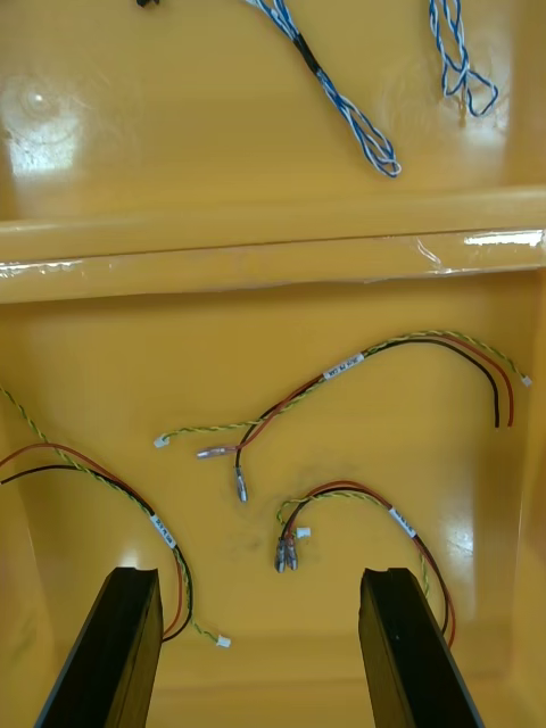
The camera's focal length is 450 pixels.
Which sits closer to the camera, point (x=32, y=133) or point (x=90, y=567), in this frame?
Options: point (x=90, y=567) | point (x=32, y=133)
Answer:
point (x=32, y=133)
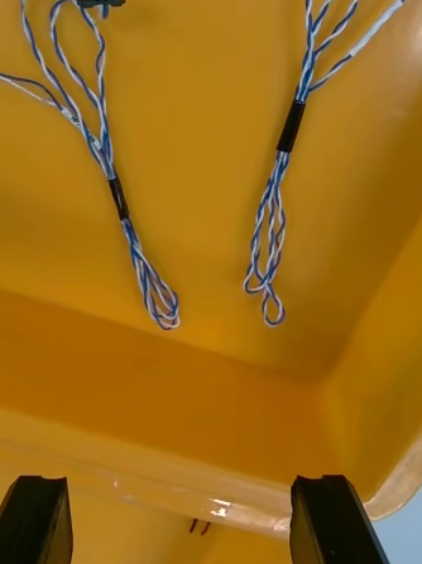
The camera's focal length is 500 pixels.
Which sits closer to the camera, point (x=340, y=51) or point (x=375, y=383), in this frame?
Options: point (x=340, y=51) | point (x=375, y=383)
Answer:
point (x=340, y=51)
